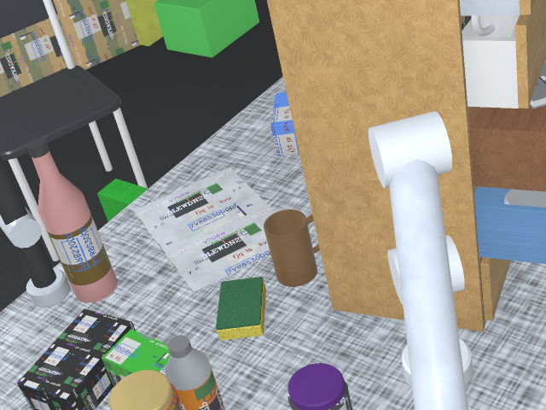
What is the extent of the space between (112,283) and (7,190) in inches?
9.56

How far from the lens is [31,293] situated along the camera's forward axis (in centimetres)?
151.2

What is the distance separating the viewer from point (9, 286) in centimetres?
304.0

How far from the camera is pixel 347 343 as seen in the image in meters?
1.320

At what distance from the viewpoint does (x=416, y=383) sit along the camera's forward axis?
0.943 metres

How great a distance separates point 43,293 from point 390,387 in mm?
621

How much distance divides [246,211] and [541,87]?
0.591 m

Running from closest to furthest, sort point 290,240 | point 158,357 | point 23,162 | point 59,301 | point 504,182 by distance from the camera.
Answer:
1. point 504,182
2. point 158,357
3. point 290,240
4. point 59,301
5. point 23,162

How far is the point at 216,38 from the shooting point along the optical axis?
412.6 cm

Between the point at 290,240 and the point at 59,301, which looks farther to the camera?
the point at 59,301

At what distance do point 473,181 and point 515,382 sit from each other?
0.283m

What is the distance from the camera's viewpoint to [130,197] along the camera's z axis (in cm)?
276.9

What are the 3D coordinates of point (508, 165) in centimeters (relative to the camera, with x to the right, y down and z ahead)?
(29.4, -5.0, 111.2)

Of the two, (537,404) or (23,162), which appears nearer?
(537,404)

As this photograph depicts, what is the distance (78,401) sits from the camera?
1.275 m

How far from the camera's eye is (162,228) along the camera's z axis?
5.394 ft

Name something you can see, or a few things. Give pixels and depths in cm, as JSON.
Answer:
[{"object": "box", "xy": [75, 365], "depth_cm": 130.4}, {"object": "sponge", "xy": [241, 308], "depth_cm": 138.2}]

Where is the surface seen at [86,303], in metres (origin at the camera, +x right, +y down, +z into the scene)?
(-0.317, 0.168, 1.513)
